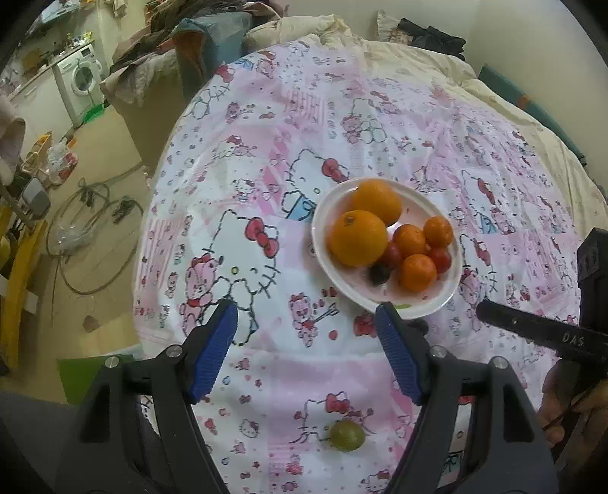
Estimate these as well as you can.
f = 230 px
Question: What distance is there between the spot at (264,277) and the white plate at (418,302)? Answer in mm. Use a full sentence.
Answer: A string stretched from the spot at (264,277) to the white plate at (418,302) would measure 169 mm.

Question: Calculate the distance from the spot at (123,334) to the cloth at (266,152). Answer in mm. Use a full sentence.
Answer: The segment joining the spot at (123,334) and the cloth at (266,152) has a length of 588 mm.

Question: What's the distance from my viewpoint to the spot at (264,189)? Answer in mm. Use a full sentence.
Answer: In camera coordinates, the spot at (264,189) has a depth of 278 mm.

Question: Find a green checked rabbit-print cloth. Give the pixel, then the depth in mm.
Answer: The camera can't see the green checked rabbit-print cloth from here.

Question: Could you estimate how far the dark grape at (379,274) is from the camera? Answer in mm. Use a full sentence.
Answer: The depth of the dark grape at (379,274) is 246 mm.

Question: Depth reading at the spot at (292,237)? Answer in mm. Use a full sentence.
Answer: The spot at (292,237) has a depth from the camera of 259 mm.

